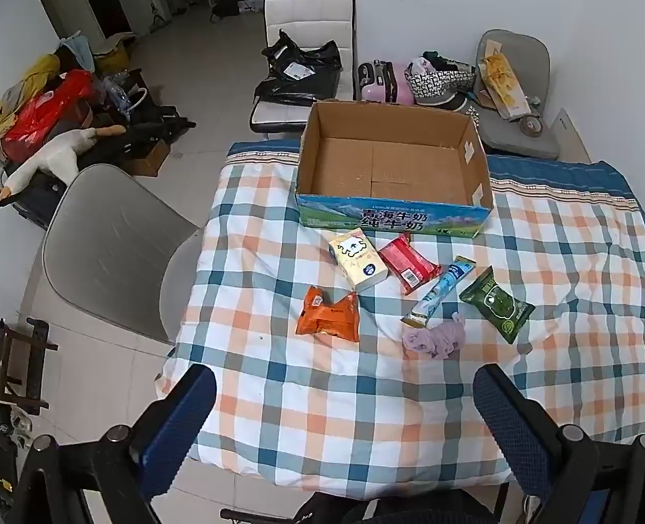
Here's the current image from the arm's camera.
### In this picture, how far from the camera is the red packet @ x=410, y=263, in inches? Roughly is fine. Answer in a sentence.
I'd estimate 20in.

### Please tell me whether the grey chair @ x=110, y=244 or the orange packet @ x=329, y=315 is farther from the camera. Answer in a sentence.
The grey chair is the more distant one.

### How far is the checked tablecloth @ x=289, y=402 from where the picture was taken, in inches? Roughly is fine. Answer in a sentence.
Its depth is about 17in.

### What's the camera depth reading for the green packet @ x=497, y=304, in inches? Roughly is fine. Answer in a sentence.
The depth is 18in.

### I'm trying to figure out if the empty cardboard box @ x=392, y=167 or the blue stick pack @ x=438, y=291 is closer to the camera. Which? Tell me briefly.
The blue stick pack, by the look of it.

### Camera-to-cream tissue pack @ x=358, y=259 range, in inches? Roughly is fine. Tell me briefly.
Approximately 20in.

